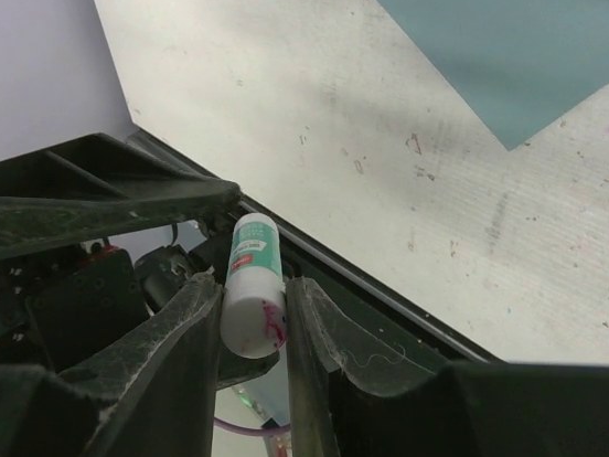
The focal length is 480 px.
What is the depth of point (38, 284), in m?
0.18
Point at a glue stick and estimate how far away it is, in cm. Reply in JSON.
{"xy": [255, 306], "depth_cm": 12.6}
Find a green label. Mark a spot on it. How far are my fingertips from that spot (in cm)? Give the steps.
Where the fingertips would meet: pixel (253, 281), depth ≈ 14.9 cm
Green label: pixel (255, 244), depth ≈ 15.7 cm
Ahead = object depth - fingertip depth = 15.7 - 14.9 = 0.8 cm
Right of the fingertips ≈ 0.0 cm
Down from the fingertips ≈ -1.1 cm
Total distance = √(ahead² + right² + down²) = √(0.8² + 0.0² + (-1.1)²) = 1.4 cm
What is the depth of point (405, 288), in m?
0.40
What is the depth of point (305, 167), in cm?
42.1
